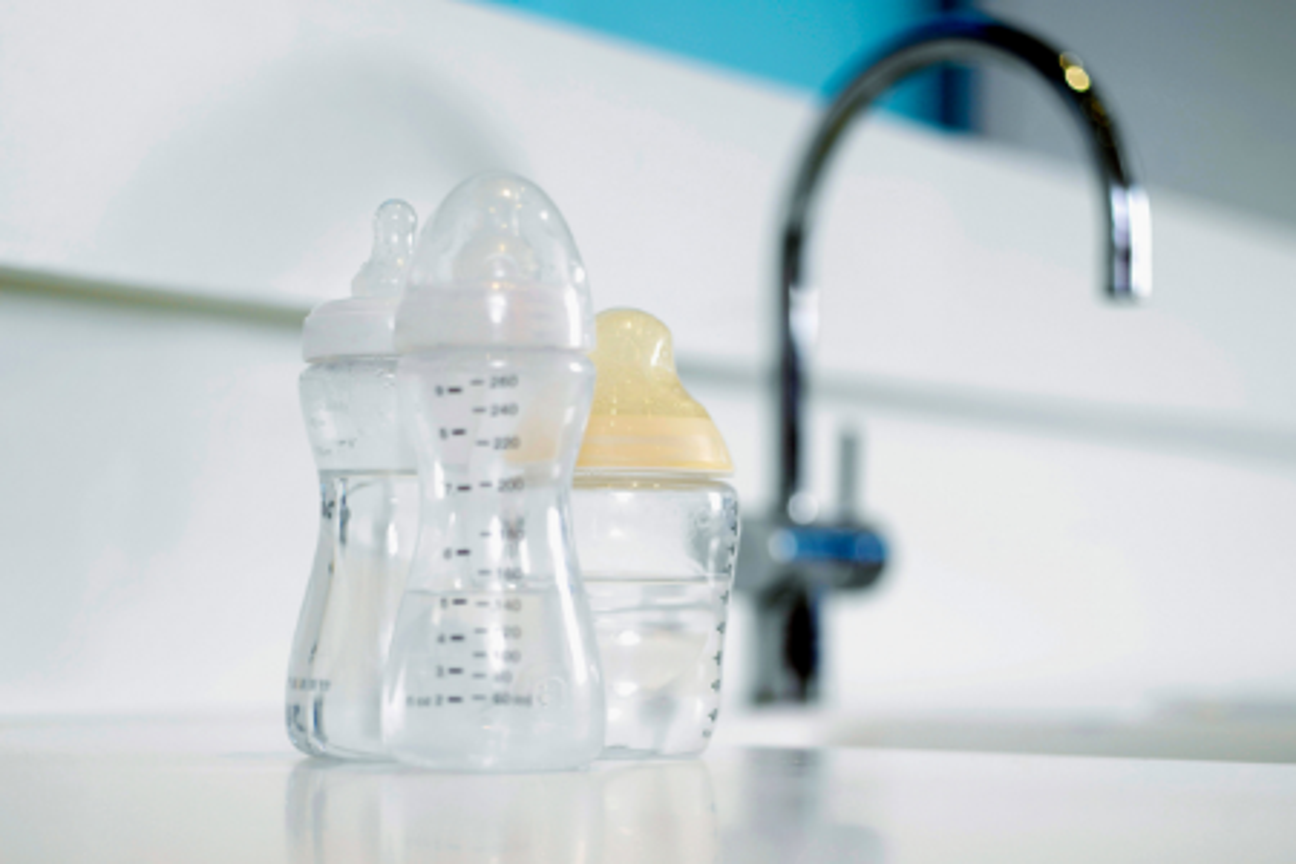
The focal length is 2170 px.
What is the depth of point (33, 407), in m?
1.007
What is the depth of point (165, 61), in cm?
104.6
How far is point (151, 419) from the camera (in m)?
1.053
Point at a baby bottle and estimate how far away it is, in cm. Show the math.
Pixel: (493, 491)
Opposite edges: (493, 767), (499, 174)
Size in the image = √((499 − 493)² + (767 − 174)²) = 593 px
Real size ≈ 19.3 cm
Distance from the camera = focal length × real size ÷ size in the image = 2170 × 19.3 ÷ 593 = 70.6 cm
